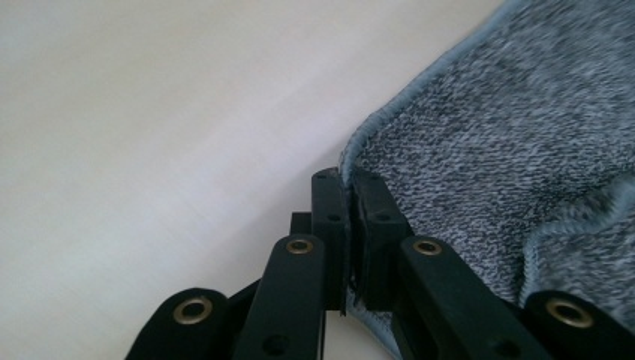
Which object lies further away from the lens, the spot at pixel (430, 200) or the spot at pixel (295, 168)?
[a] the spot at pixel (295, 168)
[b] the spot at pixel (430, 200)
a

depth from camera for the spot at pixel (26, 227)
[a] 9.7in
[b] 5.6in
b

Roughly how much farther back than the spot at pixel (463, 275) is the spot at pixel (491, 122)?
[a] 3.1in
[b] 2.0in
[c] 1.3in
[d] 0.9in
a

